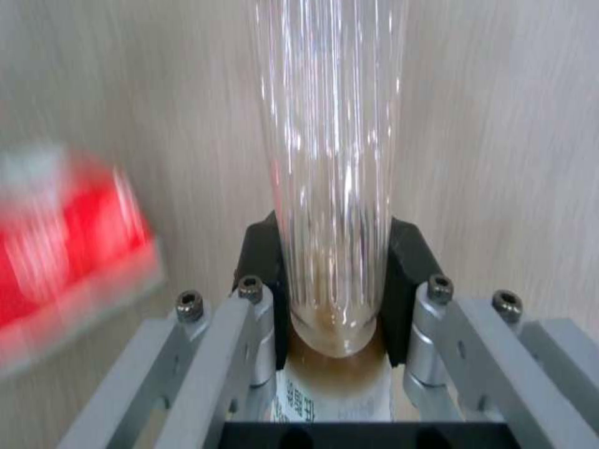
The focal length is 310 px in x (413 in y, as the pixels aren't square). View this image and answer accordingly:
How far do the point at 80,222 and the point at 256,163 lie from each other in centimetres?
14.8

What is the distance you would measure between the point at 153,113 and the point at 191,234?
0.105m

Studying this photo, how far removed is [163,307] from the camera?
26.3 centimetres

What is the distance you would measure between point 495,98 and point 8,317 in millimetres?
450

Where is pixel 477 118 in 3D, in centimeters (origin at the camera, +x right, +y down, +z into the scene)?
(17.5, -8.0, 30.0)

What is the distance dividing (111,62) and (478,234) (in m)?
0.386

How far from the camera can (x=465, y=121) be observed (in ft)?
0.984

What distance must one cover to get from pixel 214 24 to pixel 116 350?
0.848ft

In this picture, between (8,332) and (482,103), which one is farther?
(482,103)

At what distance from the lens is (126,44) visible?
319 mm

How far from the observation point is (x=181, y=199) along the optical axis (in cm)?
28.3

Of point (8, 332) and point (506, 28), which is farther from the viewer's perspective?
point (506, 28)

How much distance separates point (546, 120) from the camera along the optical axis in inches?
11.80

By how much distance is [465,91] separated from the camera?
1.006 ft

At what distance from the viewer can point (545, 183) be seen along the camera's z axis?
28.6 centimetres

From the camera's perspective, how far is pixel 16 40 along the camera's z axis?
1.052 feet

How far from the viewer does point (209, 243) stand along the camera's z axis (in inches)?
10.81

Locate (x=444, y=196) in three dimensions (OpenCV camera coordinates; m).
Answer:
(0.135, -0.021, 0.283)

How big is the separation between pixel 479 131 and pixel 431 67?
0.226ft

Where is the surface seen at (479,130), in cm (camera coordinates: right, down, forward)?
(17.6, -7.1, 29.8)
